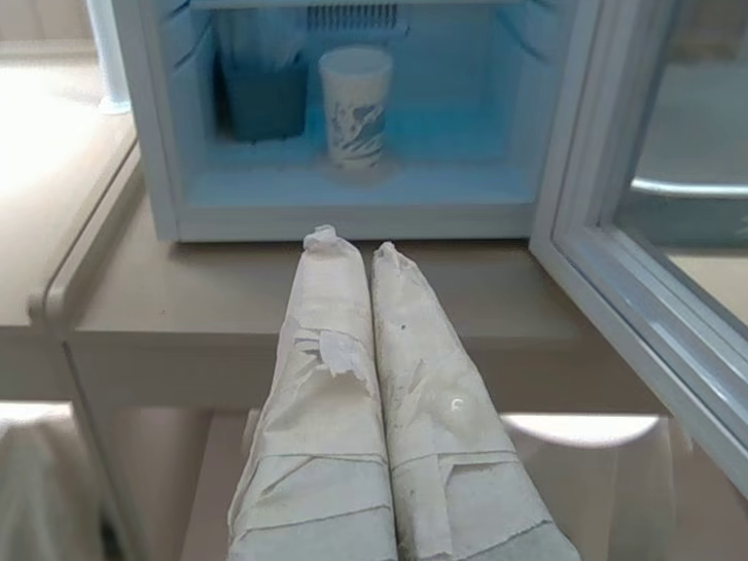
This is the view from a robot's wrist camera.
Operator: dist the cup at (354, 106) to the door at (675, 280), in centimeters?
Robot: ~30 centimeters
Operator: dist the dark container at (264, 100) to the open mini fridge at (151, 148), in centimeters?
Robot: ~15 centimeters
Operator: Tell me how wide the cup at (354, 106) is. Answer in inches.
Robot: Around 2 inches, I'd say.
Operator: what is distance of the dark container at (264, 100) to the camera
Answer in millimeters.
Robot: That's 674 millimeters.
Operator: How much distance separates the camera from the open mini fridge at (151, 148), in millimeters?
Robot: 572 millimeters.
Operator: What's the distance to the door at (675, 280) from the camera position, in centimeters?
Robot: I'd say 46 centimeters.
